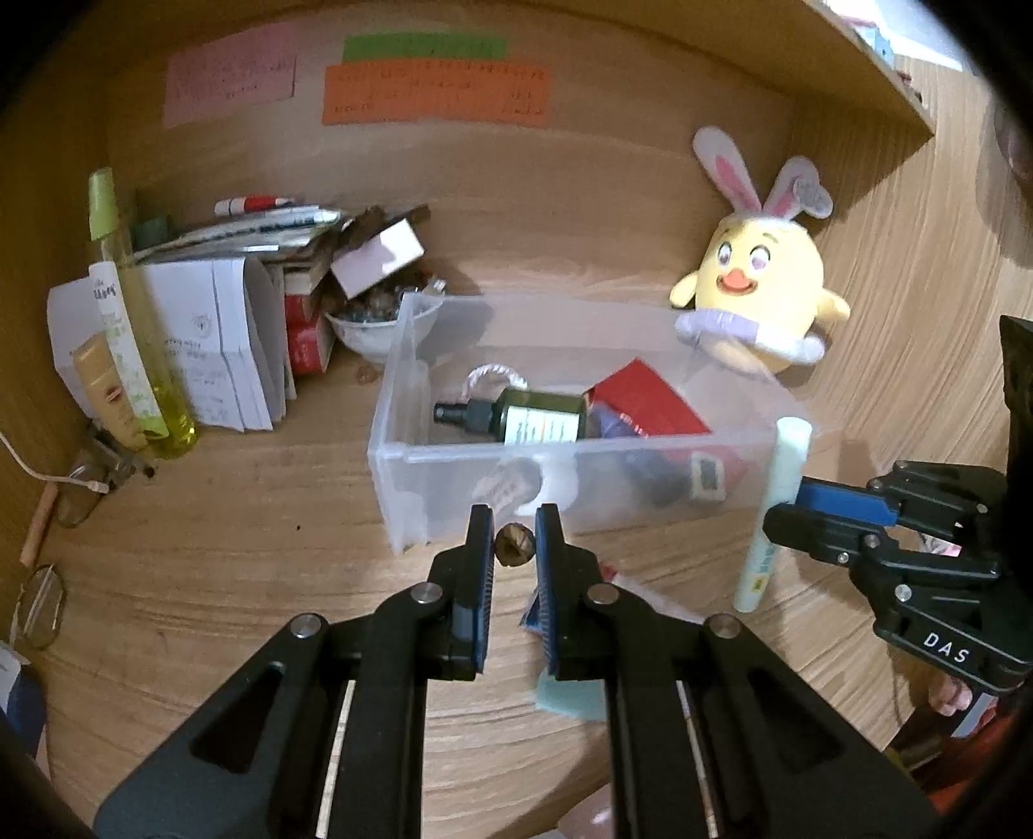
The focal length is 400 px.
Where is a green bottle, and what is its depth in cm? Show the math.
Position in the image: (521, 415)
Opposite edges: (433, 416), (586, 416)
Size in the image = 586 - 433 = 153 px
True size ~ 9.5 cm
Depth = focal length * true size / size in the image = 400 * 9.5 / 153 = 24.8 cm
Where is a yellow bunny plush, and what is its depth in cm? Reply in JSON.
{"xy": [758, 292], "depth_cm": 31.6}
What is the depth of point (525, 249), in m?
0.381
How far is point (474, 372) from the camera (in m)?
0.297
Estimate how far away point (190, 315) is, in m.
0.188
